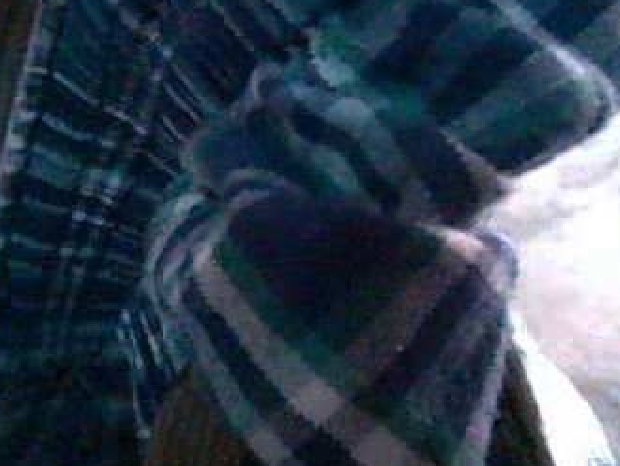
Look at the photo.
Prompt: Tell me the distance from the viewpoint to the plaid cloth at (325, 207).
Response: 6.0cm

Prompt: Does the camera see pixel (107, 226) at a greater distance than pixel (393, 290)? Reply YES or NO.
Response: YES

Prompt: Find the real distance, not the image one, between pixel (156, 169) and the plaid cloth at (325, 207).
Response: 4.0cm

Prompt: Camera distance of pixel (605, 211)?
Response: 113.6cm

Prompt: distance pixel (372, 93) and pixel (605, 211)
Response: 115.3cm

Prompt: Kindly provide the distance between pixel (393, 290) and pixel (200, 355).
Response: 1.6cm

